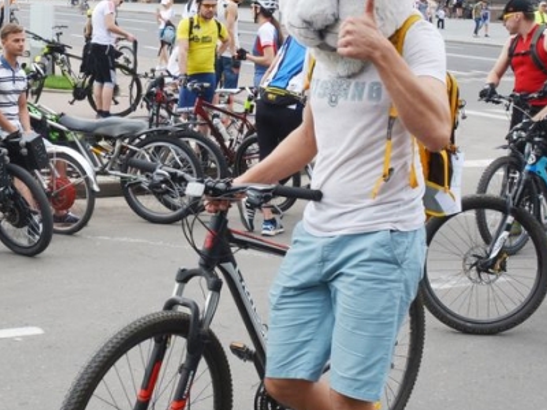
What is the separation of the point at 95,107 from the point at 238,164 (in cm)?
610

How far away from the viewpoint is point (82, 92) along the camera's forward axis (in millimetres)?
18583

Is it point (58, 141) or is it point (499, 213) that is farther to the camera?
point (58, 141)

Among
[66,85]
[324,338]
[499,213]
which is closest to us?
[324,338]

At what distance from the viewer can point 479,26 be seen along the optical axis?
154 ft

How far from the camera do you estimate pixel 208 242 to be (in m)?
3.84

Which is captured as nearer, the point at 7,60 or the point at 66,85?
the point at 7,60

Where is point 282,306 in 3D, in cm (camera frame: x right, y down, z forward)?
(3, 31, 370)

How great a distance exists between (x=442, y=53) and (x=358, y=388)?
1004 mm

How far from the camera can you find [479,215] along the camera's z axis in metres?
6.49

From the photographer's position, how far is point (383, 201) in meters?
3.60

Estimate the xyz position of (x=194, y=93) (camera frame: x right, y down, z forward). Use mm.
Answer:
(-845, -1198, 12992)

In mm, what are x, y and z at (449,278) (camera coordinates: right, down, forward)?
(965, 402, 6679)

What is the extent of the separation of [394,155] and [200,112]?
25.6 ft

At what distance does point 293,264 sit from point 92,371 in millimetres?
682

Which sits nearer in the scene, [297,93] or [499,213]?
[499,213]

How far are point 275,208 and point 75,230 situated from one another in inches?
74.3

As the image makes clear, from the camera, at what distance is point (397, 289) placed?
3.59 meters

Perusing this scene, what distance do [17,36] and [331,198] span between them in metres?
6.49

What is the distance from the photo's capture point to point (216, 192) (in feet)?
12.2

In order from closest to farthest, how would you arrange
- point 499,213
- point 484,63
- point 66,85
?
point 499,213 < point 66,85 < point 484,63

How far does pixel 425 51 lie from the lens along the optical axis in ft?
11.7

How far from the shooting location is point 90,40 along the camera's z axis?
54.5 feet
